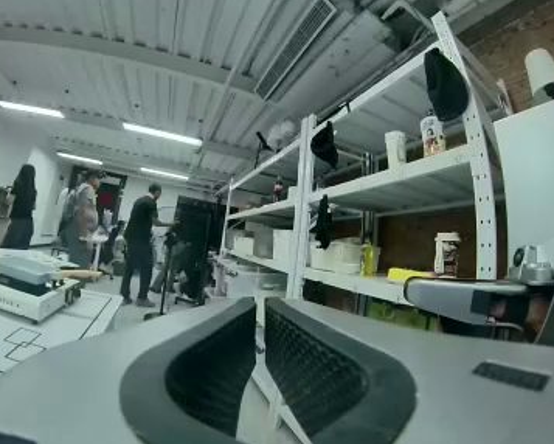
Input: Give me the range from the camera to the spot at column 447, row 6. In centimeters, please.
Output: 91.2 cm
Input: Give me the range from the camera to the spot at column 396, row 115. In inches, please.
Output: 44.2 in
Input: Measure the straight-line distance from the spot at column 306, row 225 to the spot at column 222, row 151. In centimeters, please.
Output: 334.8 cm
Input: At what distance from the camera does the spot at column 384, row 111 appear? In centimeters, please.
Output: 108.7 cm
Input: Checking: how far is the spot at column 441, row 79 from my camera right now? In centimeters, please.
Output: 55.5 cm
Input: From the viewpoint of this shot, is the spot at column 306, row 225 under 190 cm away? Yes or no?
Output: yes
